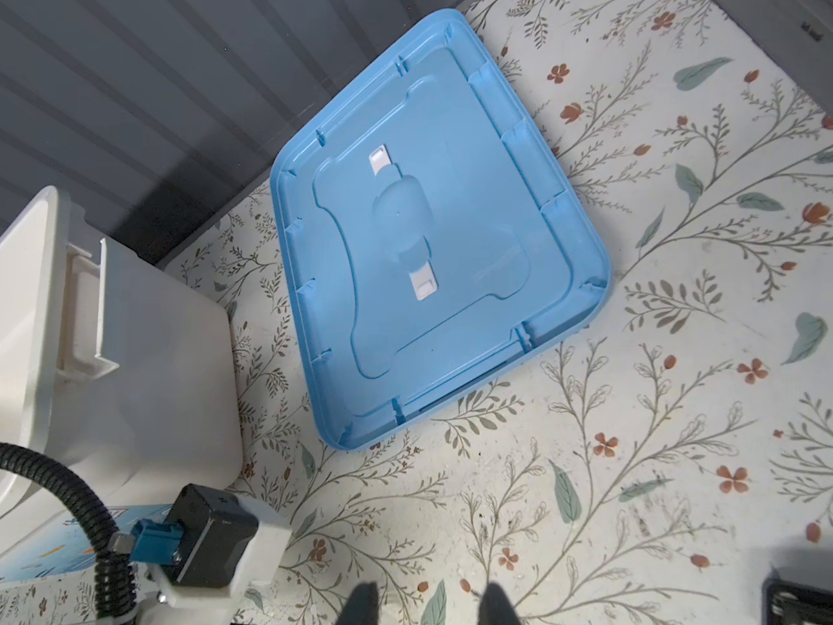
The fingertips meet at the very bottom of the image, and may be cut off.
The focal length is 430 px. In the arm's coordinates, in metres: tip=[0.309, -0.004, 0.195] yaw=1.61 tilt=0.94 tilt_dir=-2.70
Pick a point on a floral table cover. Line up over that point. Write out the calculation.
Floral table cover: at (801, 410)
Where the gripper would land: (578, 562)
Gap right in the picture ≈ 0.117 m
Gap up in the picture ≈ 0.066 m
Picture right, in the arm's axes = (cos(yaw), sin(yaw)) = (cos(1.61), sin(1.61)) = (-0.039, 0.999)
Picture up, in the arm's axes = (-sin(yaw), cos(yaw)) = (-0.999, -0.039)
Move = gap right · picture right + gap up · picture up = 0.117 · (-0.039, 0.999) + 0.066 · (-0.999, -0.039) = (-0.070, 0.114) m
Goal = tip + move = (0.309, -0.004) + (-0.070, 0.114) = (0.239, 0.110) m
Distance to move = √((-0.070)² + 0.114²) = 0.134 m
Already lined up (within 0.02 m)? 0.134 ≥ 0.02, so no
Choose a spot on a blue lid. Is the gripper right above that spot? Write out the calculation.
Blue lid: at (447, 259)
Where the gripper would land: (578, 562)
Gap right in the picture ≈ -0.070 m
Gap up in the picture ≈ 0.203 m
Picture right, in the arm's axes = (cos(yaw), sin(yaw)) = (cos(1.61), sin(1.61)) = (-0.039, 0.999)
Picture up, in the arm's axes = (-sin(yaw), cos(yaw)) = (-0.999, -0.039)
Move = gap right · picture right + gap up · picture up = -0.070 · (-0.039, 0.999) + 0.203 · (-0.999, -0.039) = (-0.200, -0.078) m
Goal = tip + move = (0.309, -0.004) + (-0.200, -0.078) = (0.109, -0.082) m
Distance to move = √((-0.200)² + (-0.078)²) = 0.215 m
Lined up (within 0.02 m)? 0.215 ≥ 0.02, so no
